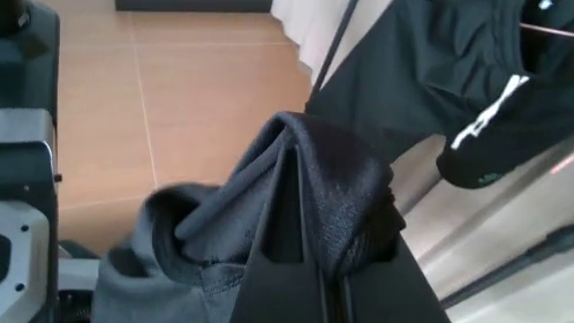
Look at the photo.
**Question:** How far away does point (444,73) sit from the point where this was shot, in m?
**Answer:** 0.619

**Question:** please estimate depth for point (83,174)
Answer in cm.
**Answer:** 131.4

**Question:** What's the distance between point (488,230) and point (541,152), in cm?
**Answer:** 30.5

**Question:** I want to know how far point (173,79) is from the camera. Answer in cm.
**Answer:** 168.9

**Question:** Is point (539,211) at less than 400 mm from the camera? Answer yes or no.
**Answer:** no

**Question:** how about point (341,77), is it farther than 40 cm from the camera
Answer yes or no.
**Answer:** yes

